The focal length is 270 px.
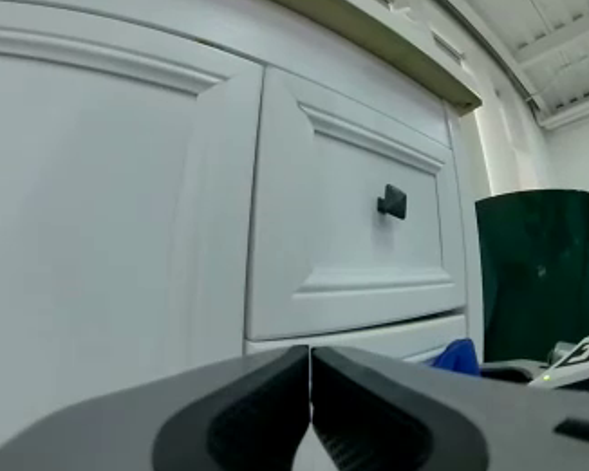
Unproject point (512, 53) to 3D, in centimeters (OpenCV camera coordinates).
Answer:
(247.4, -206.8, 219.8)

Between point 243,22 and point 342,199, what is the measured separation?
0.630ft

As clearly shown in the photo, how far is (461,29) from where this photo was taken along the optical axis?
1926 millimetres

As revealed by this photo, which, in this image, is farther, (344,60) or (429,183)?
(429,183)

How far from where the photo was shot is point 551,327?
1.914 feet

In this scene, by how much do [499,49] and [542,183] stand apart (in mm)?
1597

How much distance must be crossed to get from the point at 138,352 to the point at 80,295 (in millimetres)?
49

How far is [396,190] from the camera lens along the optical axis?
0.845ft

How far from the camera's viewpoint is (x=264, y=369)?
0.294 feet

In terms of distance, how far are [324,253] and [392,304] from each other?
9.1 centimetres

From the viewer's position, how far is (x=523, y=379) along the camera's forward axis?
207 millimetres

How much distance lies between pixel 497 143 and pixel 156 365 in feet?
9.91

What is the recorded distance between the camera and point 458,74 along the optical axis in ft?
1.10

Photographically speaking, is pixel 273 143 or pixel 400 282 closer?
pixel 273 143

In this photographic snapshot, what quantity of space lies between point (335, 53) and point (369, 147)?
0.380 ft

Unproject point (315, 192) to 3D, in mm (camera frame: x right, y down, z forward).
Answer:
(17, -37, 229)

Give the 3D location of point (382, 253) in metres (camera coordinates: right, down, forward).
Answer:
(0.087, 0.019, 0.264)

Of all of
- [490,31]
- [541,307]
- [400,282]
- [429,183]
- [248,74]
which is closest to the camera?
[248,74]

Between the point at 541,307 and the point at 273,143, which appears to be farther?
the point at 541,307

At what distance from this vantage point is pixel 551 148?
9.250 ft

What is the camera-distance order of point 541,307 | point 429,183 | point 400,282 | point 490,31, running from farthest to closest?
point 490,31
point 541,307
point 429,183
point 400,282

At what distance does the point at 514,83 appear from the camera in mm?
2515

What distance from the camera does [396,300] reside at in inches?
9.99
